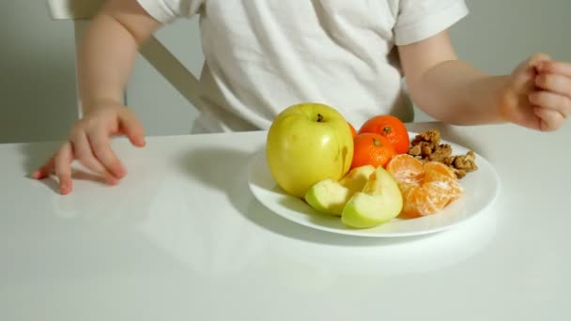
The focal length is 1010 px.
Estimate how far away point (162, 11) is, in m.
1.236
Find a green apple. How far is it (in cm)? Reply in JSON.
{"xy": [308, 146], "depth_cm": 89.3}
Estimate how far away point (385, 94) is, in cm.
126.8
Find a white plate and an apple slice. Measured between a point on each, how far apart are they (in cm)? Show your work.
White plate: at (394, 227), depth: about 85.8 cm
Apple slice: at (337, 191), depth: about 88.3 cm
Offset across the image: about 5.6 cm
Depth offset = 88.3 - 85.8 = 2.5 cm
Straight-line distance = sqrt(offset across the image^2 + depth offset^2) = sqrt(5.6^2 + 2.5^2) = 6.1 cm
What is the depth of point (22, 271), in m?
0.821
